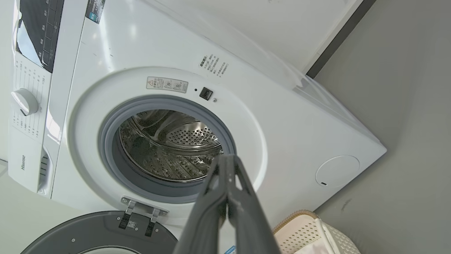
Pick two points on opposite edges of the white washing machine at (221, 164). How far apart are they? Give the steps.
True span ~ 88.1 cm
Endpoints: (9, 146), (355, 176)
Span in the image = sqrt((355 - 9)**2 + (176 - 146)**2) = 347 px
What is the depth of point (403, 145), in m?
0.530
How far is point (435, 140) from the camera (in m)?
0.468
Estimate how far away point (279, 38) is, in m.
0.917
